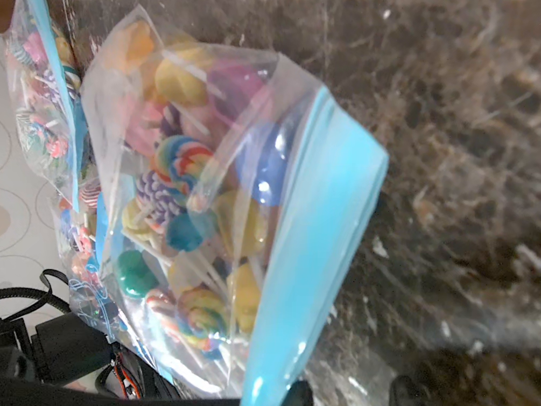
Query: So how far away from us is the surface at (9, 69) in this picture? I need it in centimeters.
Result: 36.8 cm
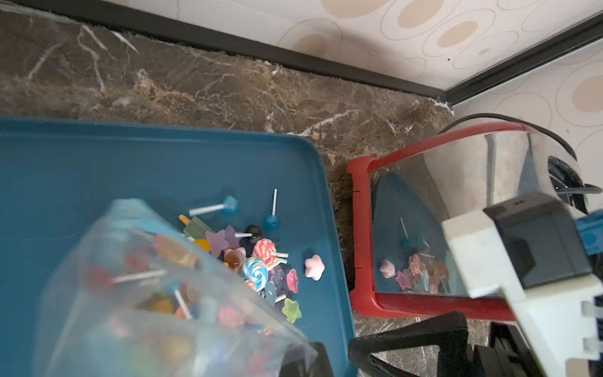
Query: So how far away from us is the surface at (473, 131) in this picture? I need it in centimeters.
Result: 25.9 cm
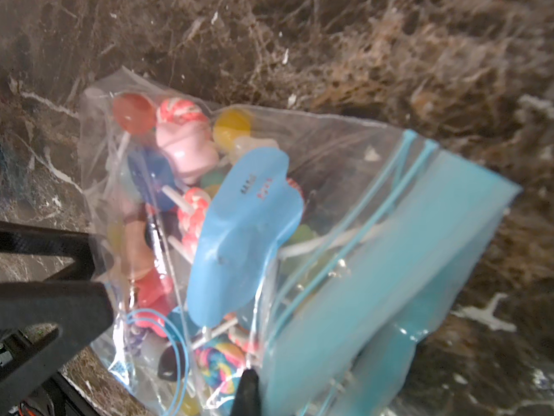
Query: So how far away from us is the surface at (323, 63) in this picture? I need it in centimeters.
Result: 9.7 cm
